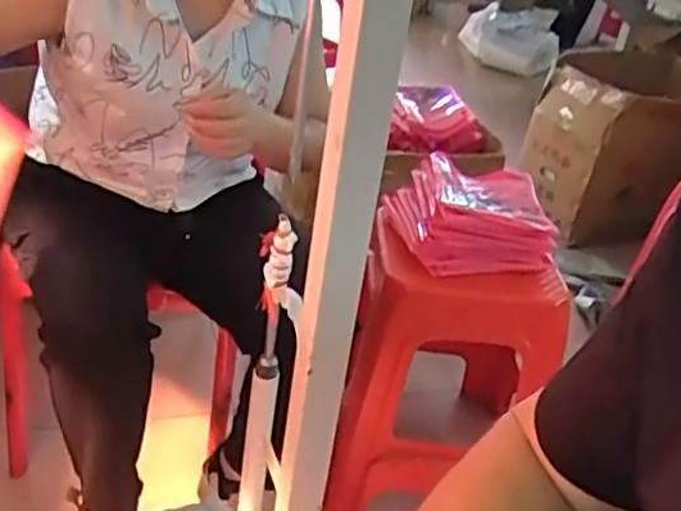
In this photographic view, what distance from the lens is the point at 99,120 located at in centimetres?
99.6

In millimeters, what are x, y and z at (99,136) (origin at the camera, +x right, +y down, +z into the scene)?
(-323, -159, 1011)

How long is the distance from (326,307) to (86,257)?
41.3cm

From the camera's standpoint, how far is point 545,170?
2.59m

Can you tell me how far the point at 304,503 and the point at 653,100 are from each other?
208.7 centimetres

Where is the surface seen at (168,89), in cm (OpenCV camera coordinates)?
(-22.7, -22.0, 100.3)

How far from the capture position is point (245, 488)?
1059 millimetres

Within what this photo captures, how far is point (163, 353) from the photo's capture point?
56.55 inches

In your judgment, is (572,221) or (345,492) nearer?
(345,492)

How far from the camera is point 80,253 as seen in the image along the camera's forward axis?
0.95m

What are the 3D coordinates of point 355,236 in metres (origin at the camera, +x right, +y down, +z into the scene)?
(0.013, -0.016, 0.678)

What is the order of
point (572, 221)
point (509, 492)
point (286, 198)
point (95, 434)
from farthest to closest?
point (572, 221)
point (286, 198)
point (95, 434)
point (509, 492)

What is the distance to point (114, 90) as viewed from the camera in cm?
97.1

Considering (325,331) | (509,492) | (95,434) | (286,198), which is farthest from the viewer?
(286,198)

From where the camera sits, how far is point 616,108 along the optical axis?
240.4 cm

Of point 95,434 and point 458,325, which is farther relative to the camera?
point 458,325

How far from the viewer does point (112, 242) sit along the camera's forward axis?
3.306 ft

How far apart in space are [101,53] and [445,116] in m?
1.33

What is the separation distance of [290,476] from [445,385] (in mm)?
946

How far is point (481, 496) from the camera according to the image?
398mm

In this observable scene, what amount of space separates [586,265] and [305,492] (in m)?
1.80

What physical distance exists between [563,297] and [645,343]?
3.197 feet

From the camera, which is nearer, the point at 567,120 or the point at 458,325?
the point at 458,325
